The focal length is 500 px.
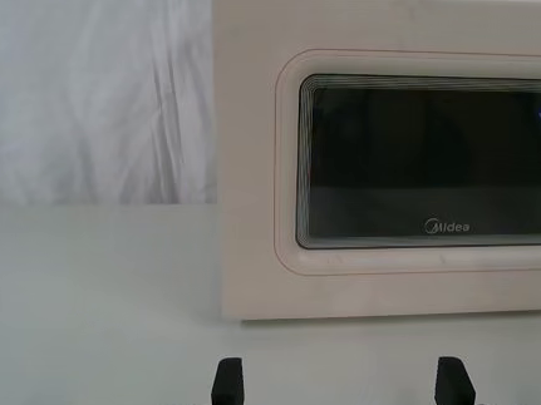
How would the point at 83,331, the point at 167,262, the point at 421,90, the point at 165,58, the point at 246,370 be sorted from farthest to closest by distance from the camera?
1. the point at 165,58
2. the point at 167,262
3. the point at 83,331
4. the point at 246,370
5. the point at 421,90

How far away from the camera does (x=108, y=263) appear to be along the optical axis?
0.515 metres

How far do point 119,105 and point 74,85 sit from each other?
6.0 centimetres

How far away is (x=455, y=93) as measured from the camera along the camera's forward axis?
1.062 feet

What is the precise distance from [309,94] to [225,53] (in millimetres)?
58

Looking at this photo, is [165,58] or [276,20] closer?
[276,20]

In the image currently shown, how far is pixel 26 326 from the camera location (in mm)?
423

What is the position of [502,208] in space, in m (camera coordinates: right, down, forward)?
(0.175, 0.005, 0.362)

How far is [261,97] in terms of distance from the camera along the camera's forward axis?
0.316m

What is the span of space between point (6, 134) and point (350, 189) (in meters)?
0.530

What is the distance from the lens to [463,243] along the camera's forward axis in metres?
0.373

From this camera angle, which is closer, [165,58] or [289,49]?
[289,49]

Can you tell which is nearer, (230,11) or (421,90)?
(230,11)

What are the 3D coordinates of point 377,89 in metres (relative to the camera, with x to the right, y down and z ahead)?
(0.070, -0.074, 0.321)

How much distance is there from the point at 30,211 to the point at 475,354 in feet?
1.755

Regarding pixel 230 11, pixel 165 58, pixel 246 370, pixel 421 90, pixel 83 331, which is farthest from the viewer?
pixel 165 58

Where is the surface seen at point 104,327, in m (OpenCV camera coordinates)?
(-0.135, 0.103, 0.418)

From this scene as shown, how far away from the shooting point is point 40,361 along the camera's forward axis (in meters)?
0.385

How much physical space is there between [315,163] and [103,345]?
0.220 metres

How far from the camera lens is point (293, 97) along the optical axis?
318 mm

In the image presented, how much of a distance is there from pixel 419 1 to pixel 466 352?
254mm

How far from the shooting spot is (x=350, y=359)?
0.367m

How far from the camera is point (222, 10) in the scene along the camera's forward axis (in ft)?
0.964
